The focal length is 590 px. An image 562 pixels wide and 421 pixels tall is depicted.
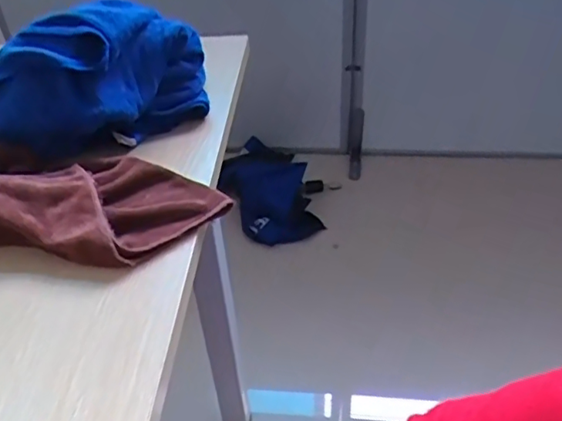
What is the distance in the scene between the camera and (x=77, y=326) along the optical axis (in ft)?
1.685

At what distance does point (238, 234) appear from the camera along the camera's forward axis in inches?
75.82

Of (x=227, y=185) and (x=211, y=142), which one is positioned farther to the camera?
(x=227, y=185)

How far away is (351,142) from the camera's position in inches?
91.04

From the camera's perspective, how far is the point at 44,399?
45.8 centimetres

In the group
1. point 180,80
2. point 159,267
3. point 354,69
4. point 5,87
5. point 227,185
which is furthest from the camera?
point 354,69

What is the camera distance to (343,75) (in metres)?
2.156

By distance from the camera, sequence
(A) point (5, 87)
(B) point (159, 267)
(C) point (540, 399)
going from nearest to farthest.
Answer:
(C) point (540, 399), (B) point (159, 267), (A) point (5, 87)

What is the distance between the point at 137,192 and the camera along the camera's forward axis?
2.131 ft

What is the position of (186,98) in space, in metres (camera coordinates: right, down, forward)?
(-0.124, -0.147, 0.768)

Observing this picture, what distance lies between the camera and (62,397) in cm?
45.8

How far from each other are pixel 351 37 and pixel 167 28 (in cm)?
136.2

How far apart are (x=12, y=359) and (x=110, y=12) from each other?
1.487 ft

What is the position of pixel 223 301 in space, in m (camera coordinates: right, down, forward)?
(-0.102, 0.161, 1.030)

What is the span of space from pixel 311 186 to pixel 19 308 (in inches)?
62.68

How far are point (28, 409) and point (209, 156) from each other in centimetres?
35.6

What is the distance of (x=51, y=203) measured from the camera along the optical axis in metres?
0.601

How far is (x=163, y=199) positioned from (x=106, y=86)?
16.3 centimetres

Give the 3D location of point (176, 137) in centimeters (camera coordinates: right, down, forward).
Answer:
(-13.4, -9.4, 75.4)

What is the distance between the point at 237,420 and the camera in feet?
4.138

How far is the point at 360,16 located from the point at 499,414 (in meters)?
1.823

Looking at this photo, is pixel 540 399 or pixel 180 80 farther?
pixel 180 80
